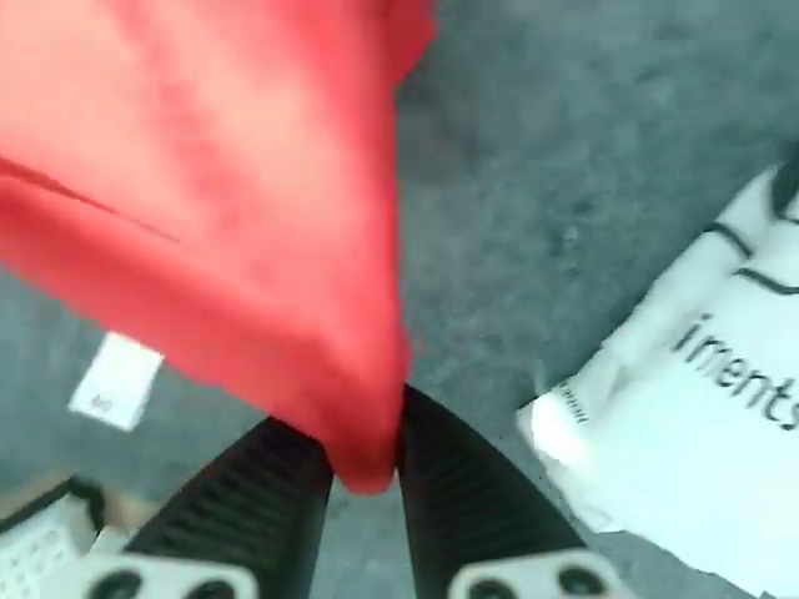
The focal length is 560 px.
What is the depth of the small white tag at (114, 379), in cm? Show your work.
Actual span ≈ 2.5 cm
Opposite edges: (88, 369), (149, 394)
Span in the image = √((149 - 88)² + (394 - 369)²) = 66 px
Distance from the camera = focal length · actual span / span in the image = 560 · 2.5 / 66 = 21.2 cm
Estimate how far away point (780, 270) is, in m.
0.198
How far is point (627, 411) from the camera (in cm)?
21.0
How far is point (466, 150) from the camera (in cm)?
19.7
